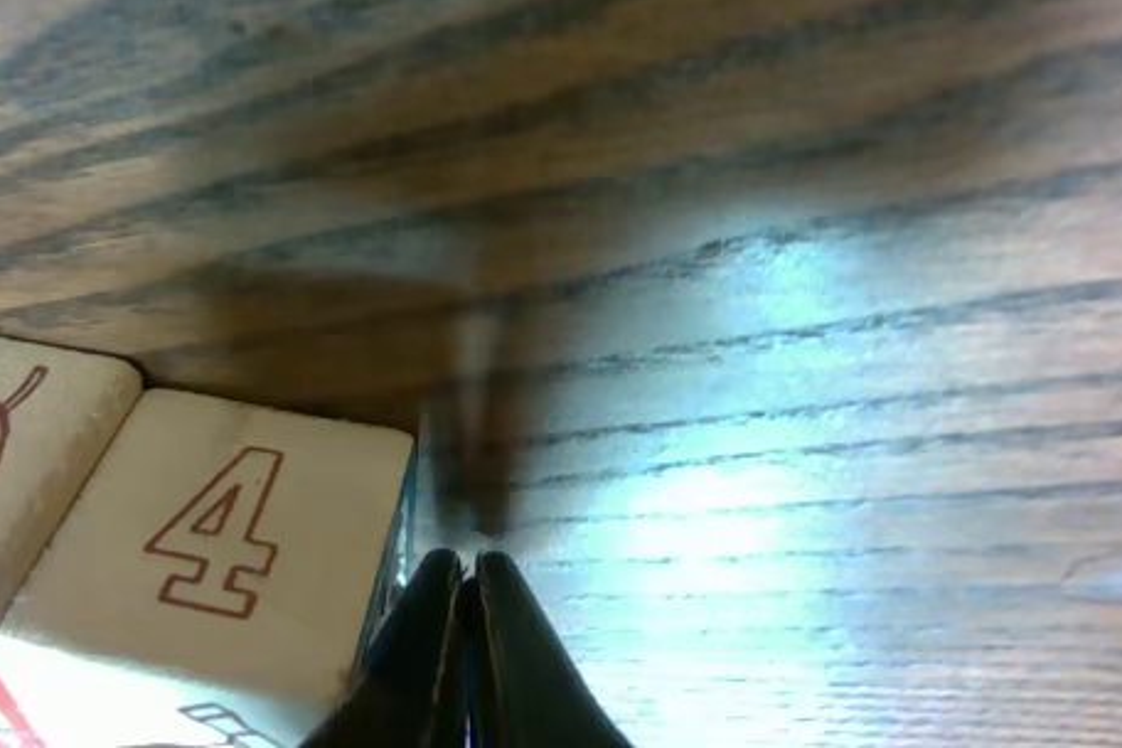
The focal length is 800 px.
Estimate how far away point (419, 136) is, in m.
0.064
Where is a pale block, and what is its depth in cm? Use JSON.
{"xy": [183, 633], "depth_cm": 6.9}
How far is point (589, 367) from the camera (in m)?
0.077
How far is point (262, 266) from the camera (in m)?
0.075
